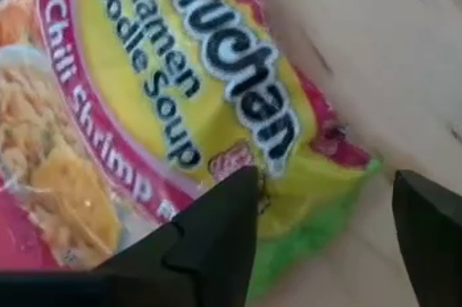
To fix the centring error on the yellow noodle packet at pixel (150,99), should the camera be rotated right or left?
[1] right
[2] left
2
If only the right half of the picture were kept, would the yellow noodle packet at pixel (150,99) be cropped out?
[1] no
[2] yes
2
